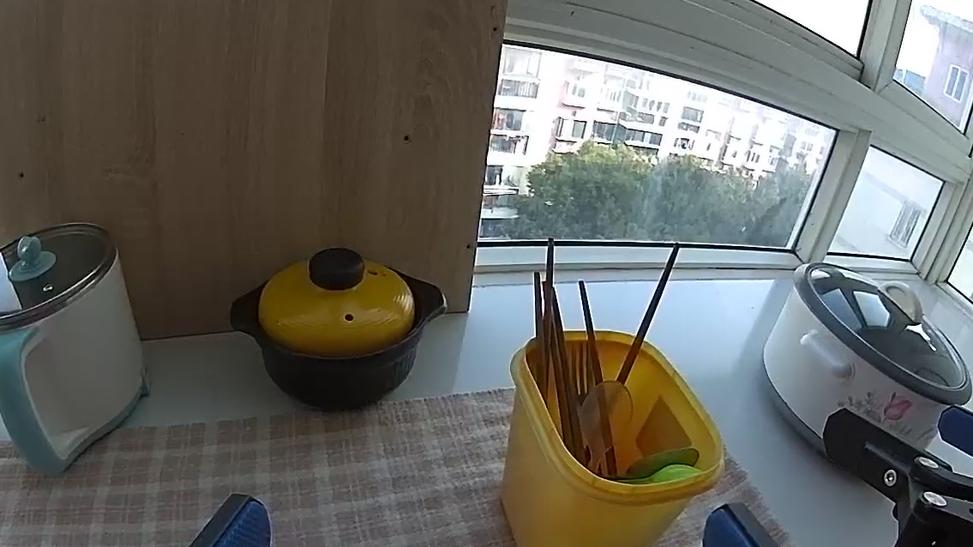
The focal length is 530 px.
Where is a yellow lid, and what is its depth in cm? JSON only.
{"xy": [333, 305], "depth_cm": 43.4}
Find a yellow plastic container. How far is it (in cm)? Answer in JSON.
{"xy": [581, 530], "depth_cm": 29.5}
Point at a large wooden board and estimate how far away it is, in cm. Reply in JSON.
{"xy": [243, 108], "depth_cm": 42.3}
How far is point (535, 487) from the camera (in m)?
0.327
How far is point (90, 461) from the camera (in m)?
0.365
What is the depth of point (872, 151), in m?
0.887
